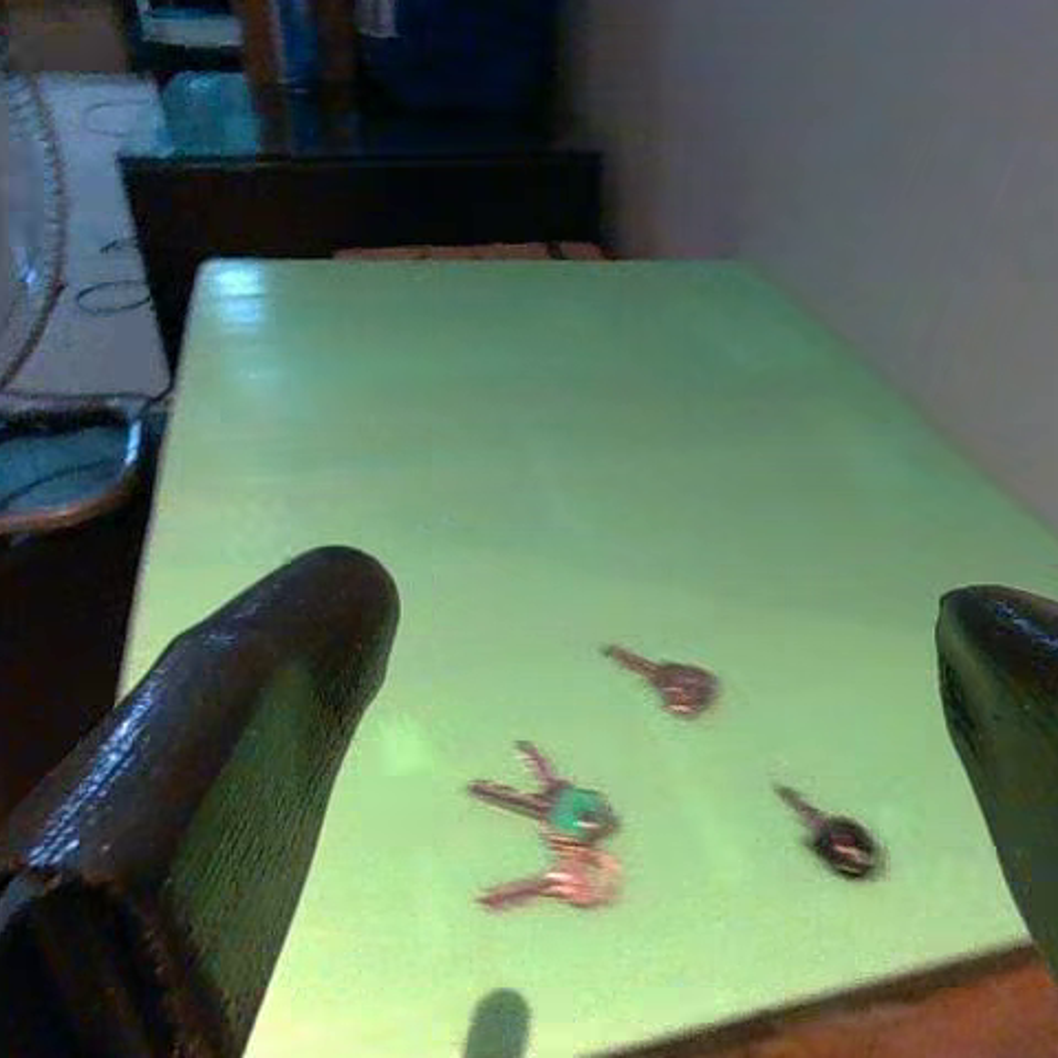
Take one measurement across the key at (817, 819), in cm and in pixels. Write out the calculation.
True span: about 4.2 cm
Edges: (783, 785), (871, 872)
Apparent span = sqrt((871 - 783)^2 + (872 - 785)^2) = 124 px
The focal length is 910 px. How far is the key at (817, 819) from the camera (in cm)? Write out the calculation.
Distance from the camera = focal length * true span / apparent span = 910 * 4.2 / 124 = 30.8 cm
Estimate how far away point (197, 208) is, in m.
0.94
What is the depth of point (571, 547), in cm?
44.9
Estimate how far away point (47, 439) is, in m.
0.90
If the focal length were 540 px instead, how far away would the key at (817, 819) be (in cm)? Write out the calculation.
Distance from the camera = focal length * true span / apparent span = 540 * 4.2 / 124 = 18.3 cm
